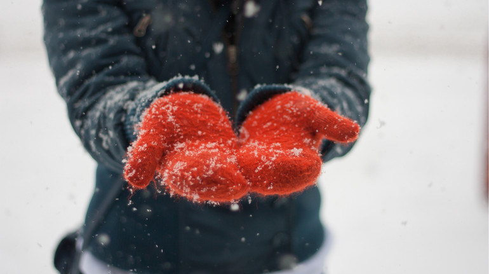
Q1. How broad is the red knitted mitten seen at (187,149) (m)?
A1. approximately 0.12m

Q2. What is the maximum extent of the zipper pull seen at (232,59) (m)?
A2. approximately 0.05m

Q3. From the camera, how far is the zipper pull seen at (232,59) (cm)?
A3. approximately 70cm

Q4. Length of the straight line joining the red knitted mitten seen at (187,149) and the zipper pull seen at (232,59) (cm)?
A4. approximately 24cm

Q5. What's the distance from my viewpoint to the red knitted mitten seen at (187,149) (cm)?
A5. approximately 51cm

